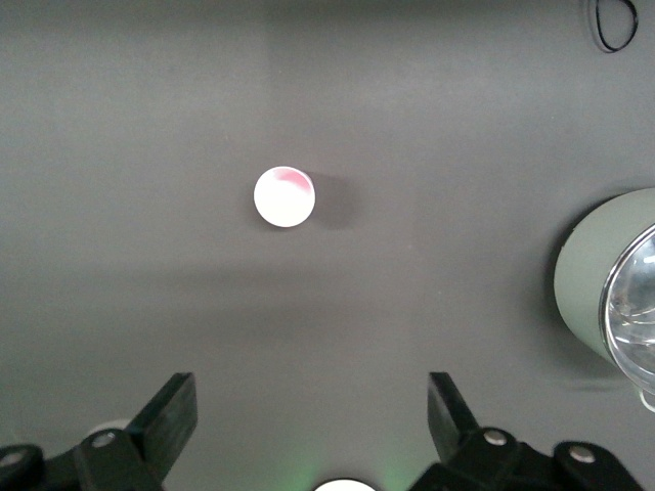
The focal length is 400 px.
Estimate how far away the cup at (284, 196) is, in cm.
55.1
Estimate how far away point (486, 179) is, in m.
0.560
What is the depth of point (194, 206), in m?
0.596
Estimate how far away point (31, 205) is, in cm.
61.4
